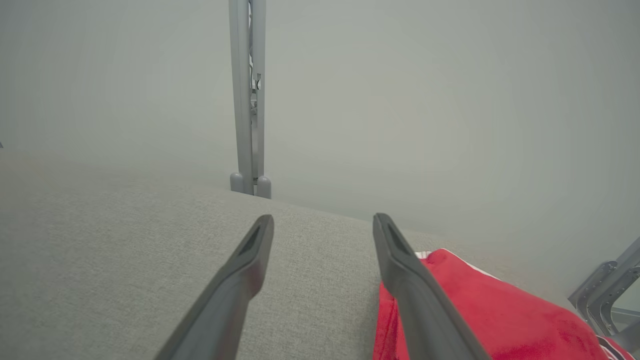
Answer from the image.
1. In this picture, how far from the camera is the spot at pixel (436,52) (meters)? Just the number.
0.460
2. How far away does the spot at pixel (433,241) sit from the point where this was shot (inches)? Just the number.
14.3
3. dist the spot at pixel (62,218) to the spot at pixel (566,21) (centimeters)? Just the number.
79.1
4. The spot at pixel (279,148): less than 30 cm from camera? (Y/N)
N
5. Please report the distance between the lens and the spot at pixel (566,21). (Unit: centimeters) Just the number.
39.1
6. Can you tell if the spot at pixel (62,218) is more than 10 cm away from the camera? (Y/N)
Y
